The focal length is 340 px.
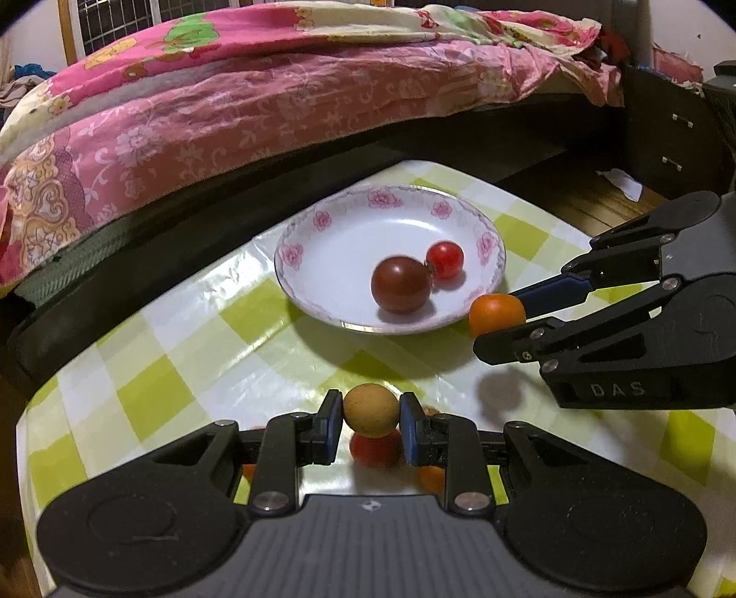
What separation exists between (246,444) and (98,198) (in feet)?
0.91

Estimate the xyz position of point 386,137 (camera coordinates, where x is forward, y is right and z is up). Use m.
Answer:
(0.372, 0.019, 0.217)

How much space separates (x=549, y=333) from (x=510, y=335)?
2.6 cm

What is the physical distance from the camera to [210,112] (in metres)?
0.25

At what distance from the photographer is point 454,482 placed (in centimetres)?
6.8

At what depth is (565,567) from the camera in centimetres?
3.5

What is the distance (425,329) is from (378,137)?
0.904ft

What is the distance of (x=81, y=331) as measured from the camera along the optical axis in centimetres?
24.2

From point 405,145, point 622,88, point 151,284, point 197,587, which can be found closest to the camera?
point 197,587

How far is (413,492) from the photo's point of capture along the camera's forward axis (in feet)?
0.56

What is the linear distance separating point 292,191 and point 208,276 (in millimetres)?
125

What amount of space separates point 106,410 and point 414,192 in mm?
334

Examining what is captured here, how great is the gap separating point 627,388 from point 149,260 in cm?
34.7

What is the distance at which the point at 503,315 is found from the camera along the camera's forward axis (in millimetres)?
164

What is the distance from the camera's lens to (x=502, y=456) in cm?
9.6

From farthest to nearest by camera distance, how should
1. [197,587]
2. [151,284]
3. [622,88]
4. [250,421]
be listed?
1. [622,88]
2. [151,284]
3. [250,421]
4. [197,587]

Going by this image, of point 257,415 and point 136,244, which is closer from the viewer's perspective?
point 257,415

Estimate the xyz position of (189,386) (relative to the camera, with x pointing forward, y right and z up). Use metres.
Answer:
(0.218, -0.130, -0.049)

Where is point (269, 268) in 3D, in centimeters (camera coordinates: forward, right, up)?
(29.2, -9.0, 4.3)

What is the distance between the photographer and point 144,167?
23.1 cm

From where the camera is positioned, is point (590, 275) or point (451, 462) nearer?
point (451, 462)

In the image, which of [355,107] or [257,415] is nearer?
[257,415]

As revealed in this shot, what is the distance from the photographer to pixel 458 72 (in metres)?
0.39
